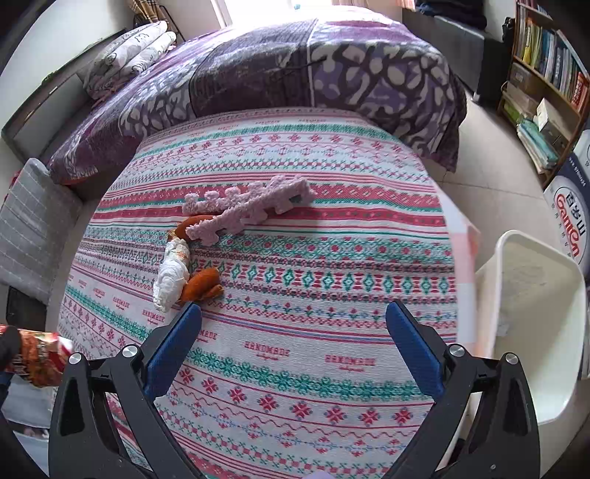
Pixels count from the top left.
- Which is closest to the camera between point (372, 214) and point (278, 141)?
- Point (372, 214)
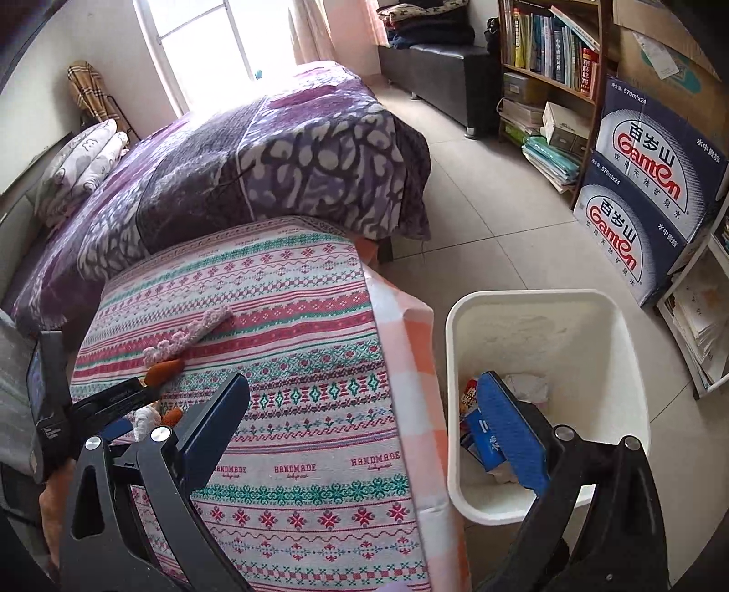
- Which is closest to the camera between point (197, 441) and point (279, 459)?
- Point (197, 441)
